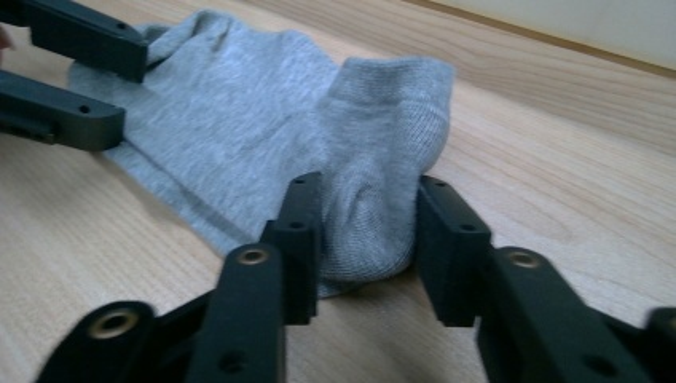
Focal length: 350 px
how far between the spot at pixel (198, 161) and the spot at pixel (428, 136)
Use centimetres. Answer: 7.6
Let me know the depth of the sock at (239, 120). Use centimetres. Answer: 12.8
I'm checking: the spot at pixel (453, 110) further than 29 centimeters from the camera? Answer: No
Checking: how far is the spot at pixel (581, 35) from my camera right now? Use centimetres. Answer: 14.1
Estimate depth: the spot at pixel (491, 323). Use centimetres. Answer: 6.5
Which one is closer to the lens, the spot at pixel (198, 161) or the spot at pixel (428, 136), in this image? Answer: spot at pixel (428, 136)
